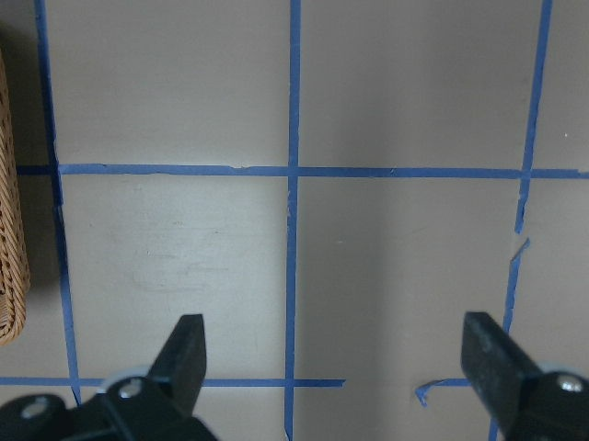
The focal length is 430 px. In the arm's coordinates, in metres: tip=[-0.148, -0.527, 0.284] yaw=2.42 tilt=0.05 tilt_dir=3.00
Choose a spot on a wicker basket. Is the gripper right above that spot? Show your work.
Wicker basket: pixel (10, 243)
Where the gripper would land: (309, 205)
Error right in the image: about -0.265 m
Error up in the image: about -0.019 m
Image right, in the arm's axes = (cos(yaw), sin(yaw)) = (cos(2.42), sin(2.42)) = (-0.751, 0.661)
Image up, in the arm's axes = (-sin(yaw), cos(yaw)) = (-0.661, -0.751)
Move = error right * image right + error up * image up = -0.265 * (-0.751, 0.661) + (-0.019) * (-0.661, -0.751) = (0.212, -0.161) m
Goal = tip + move = (-0.148, -0.527) + (0.212, -0.161) = (0.064, -0.688) m
Distance to move = sqrt(0.212^2 + (-0.161)^2) = 0.266 m
Lined up (within 0.02 m)? 0.266 >= 0.02, so no
